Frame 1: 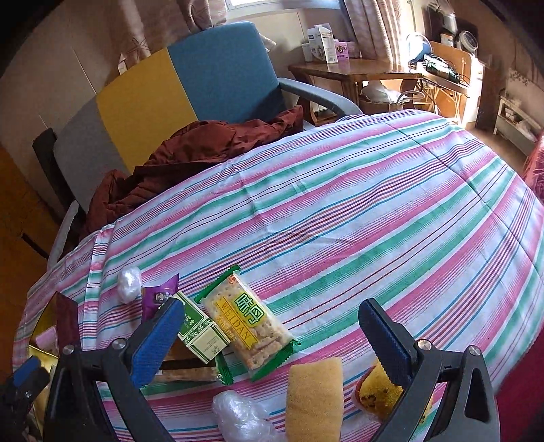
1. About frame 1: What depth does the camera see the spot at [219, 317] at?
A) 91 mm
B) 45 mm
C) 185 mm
C
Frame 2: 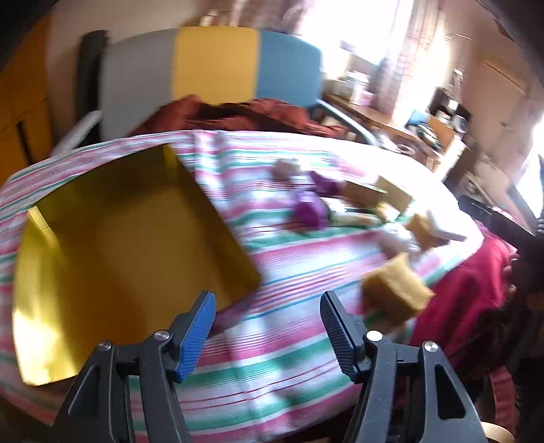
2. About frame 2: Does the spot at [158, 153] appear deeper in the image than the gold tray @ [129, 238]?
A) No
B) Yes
B
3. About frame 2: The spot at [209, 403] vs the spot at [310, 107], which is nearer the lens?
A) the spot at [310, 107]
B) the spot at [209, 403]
B
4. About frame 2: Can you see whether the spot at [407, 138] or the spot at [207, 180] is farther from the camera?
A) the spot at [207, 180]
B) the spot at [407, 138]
B
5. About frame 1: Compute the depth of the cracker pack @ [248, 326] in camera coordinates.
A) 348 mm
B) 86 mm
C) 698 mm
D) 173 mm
D
